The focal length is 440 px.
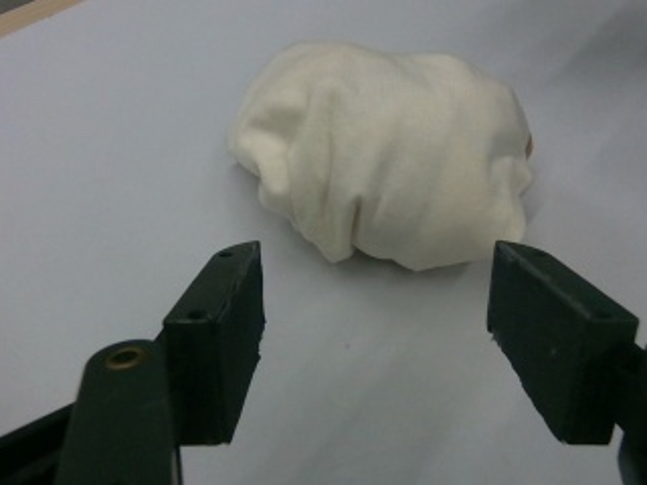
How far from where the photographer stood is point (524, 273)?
3.33 inches

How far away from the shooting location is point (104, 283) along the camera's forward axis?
7.68 inches

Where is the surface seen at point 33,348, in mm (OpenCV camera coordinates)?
(-116, 43, 179)

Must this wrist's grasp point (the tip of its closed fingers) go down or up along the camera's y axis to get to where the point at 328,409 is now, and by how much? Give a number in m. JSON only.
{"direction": "down", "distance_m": 0.051}

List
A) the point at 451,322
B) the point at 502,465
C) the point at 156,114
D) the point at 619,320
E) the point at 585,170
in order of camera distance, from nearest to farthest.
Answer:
the point at 619,320, the point at 502,465, the point at 451,322, the point at 585,170, the point at 156,114

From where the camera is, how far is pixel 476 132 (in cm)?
15.5

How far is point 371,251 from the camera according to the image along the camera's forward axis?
173mm

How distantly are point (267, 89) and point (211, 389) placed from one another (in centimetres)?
13.8

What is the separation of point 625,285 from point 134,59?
318 millimetres

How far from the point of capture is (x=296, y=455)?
0.147 m

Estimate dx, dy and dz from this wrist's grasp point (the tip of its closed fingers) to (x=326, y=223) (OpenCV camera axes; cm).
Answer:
(-1.3, -1.5, 5.6)

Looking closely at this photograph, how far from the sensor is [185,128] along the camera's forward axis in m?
0.254

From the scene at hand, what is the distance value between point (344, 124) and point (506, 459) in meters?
0.125

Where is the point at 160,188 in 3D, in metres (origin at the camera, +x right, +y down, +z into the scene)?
(-0.083, -0.027, 0.227)

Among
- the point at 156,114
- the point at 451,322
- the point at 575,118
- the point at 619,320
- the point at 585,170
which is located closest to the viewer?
the point at 619,320

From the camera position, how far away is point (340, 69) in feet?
0.532

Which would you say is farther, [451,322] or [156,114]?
[156,114]

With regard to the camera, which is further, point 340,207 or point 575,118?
point 575,118

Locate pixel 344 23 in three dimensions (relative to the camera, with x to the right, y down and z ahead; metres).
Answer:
(0.015, -0.155, 0.309)

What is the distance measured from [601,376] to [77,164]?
259 mm

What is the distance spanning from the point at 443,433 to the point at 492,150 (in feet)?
0.332

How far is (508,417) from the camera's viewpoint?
0.483 feet

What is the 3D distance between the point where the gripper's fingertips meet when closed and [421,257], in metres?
0.060

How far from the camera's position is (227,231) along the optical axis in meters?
0.206

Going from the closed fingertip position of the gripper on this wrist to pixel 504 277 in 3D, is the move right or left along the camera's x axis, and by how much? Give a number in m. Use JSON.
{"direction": "right", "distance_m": 0.025}

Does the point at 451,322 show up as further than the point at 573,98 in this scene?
No

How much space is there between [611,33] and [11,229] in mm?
366
